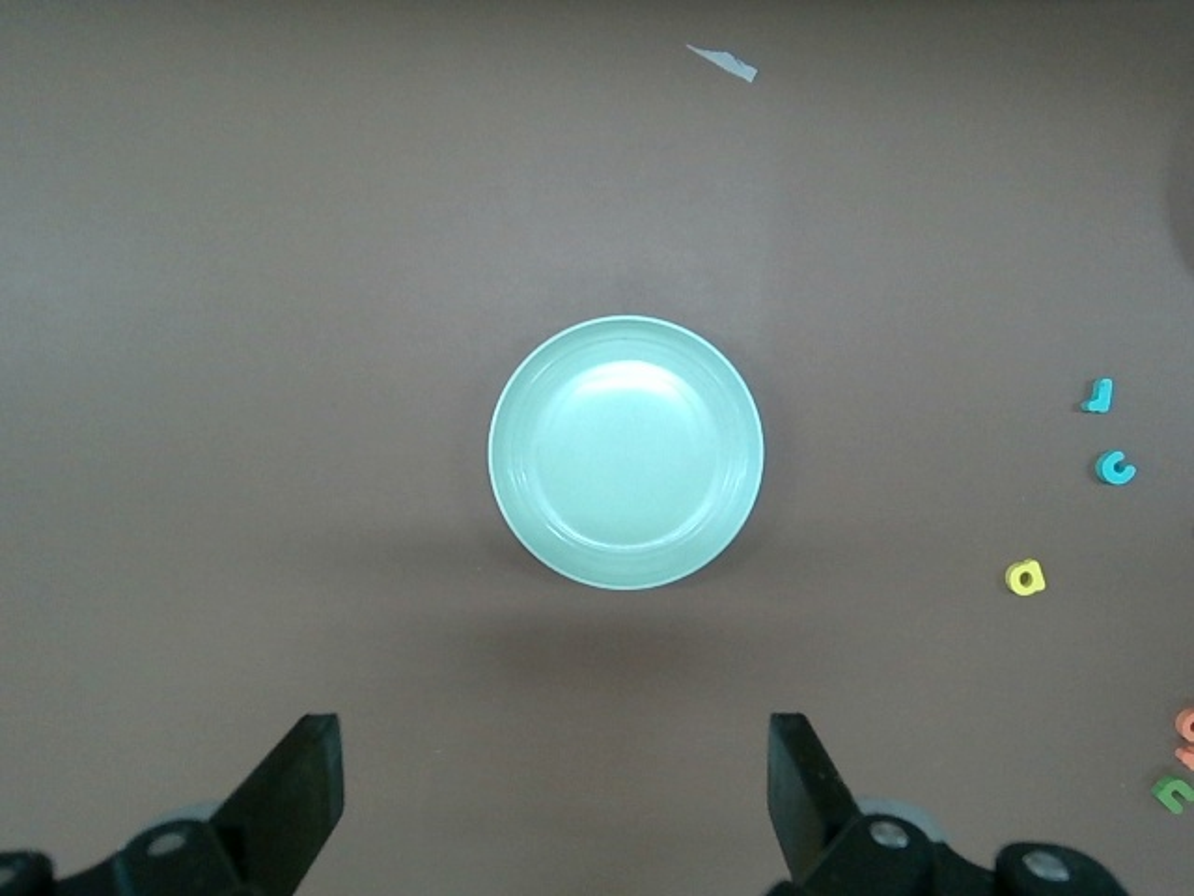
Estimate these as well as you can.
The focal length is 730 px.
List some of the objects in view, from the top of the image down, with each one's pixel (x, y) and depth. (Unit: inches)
1. white paper scrap: [724, 60], 20.5 in
2. blue plastic letter: [1103, 389], 20.9 in
3. light green plate: [625, 452], 21.3 in
4. blue plastic letter: [1110, 467], 21.1 in
5. yellow plastic letter: [1025, 577], 21.6 in

